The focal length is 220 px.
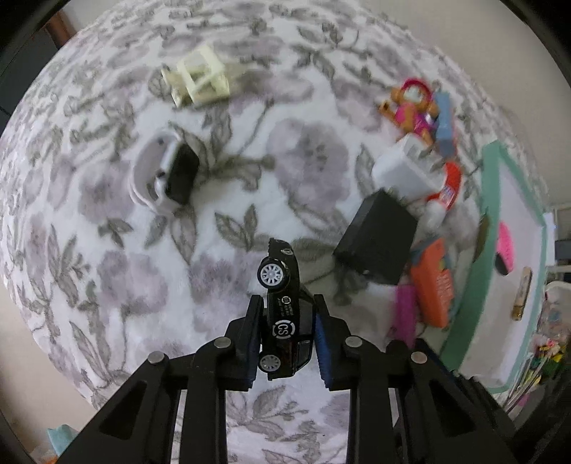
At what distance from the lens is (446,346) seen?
0.152m

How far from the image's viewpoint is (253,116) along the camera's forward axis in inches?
5.77

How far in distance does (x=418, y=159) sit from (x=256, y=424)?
228 millimetres

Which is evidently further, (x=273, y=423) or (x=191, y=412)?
(x=273, y=423)

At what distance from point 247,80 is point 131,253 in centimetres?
16.9

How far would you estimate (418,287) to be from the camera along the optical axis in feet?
0.470

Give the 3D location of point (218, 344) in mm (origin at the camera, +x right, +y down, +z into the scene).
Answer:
(-26, 38, 76)

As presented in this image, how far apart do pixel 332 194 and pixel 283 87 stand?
104mm

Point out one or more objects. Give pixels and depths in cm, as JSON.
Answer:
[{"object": "cream folding stand", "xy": [200, 77], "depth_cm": 12.7}, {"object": "white smartwatch", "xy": [164, 175], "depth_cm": 10.6}, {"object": "black toy car", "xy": [282, 314], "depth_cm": 9.7}]

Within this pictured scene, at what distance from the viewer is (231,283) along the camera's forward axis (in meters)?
0.138

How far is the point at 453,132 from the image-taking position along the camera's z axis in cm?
13.7

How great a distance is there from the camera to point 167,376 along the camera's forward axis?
6.1 cm

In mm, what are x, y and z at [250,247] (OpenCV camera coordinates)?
(-22, 2, 141)

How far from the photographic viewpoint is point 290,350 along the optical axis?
0.323ft

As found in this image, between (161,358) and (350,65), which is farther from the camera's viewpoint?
(350,65)

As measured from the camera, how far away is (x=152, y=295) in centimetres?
13.0

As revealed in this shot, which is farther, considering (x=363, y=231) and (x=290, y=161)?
(x=290, y=161)

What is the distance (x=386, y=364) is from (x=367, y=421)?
0.027 metres
